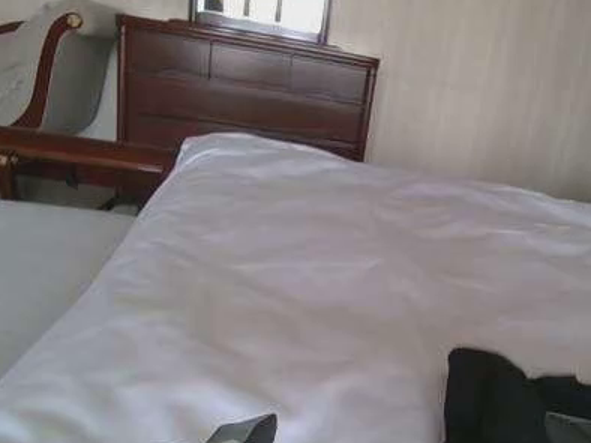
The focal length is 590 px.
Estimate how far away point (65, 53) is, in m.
2.373
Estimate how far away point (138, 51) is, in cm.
259.0
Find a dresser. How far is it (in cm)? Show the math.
Position in the image: (192, 80)
Endpoints: (119, 79), (370, 106)
Span in the image = √((370 - 119)² + (106 - 79)²) = 252 px
Physical span ≈ 113.4 cm
Distance from the camera = focal length · physical span / span in the image = 590 · 113.4 / 252 = 265.5 cm
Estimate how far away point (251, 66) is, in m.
2.680
